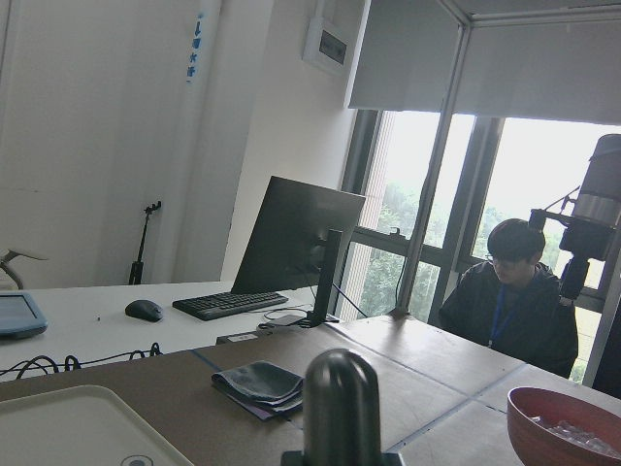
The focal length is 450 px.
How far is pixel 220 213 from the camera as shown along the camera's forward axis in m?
2.594

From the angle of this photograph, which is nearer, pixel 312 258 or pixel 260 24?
pixel 312 258

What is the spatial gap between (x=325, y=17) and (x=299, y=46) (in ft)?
0.929

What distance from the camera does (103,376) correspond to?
692mm

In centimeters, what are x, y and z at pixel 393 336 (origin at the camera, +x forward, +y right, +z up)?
(120.8, 22.0, -26.9)

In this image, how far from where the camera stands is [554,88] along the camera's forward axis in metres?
2.315

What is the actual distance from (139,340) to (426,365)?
0.685m

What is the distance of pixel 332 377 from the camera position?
13.9 cm

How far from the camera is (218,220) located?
8.525 feet

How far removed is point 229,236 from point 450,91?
1537 mm

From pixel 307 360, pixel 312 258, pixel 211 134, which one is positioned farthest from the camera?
pixel 211 134

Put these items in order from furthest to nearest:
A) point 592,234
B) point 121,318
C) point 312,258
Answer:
point 312,258 → point 121,318 → point 592,234

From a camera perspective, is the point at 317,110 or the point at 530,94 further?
the point at 317,110

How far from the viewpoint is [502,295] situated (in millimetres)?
1917

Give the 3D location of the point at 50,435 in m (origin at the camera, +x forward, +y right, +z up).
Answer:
(0.529, -0.306, -0.235)

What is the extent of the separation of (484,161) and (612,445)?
2.280 meters

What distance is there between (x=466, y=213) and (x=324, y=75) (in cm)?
124.0

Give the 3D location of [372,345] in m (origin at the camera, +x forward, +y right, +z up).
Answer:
(1.097, 0.148, -0.266)

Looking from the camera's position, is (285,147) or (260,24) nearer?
(260,24)

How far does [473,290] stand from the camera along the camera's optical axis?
1.998 meters

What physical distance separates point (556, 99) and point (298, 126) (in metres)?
1.421

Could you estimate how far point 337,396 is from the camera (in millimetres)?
136

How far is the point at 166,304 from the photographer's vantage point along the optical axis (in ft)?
4.622
